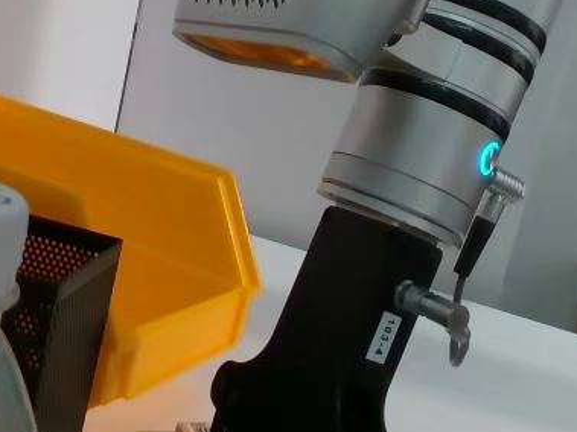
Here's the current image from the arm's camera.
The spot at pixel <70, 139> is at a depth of 57 cm.
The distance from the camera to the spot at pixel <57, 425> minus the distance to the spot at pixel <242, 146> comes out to -52 cm.
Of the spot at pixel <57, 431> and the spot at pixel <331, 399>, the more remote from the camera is the spot at pixel <57, 431>.
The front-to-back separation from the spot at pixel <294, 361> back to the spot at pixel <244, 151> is 57 cm.
